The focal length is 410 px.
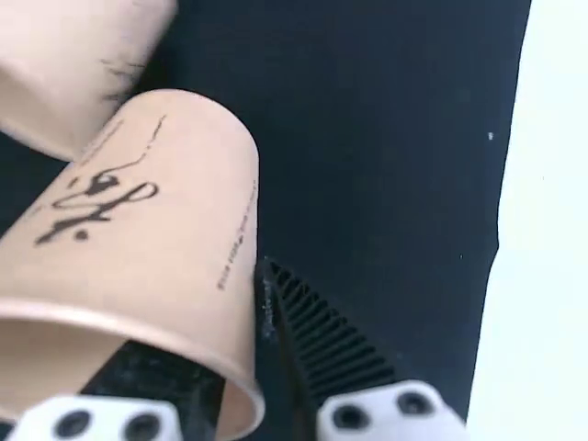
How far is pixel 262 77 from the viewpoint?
0.254 meters

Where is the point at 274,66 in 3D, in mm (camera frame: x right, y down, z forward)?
(-18, -96, 258)

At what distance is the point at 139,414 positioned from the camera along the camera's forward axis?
0.074 meters

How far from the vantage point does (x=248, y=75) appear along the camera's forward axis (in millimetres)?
249

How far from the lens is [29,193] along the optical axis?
0.204m

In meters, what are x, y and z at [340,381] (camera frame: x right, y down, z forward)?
(0.008, 0.035, 0.090)

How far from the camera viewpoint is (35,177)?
0.206 m

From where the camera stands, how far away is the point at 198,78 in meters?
0.235

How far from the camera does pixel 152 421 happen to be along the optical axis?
75mm

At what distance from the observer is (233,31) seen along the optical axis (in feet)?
0.800

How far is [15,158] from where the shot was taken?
0.661 feet
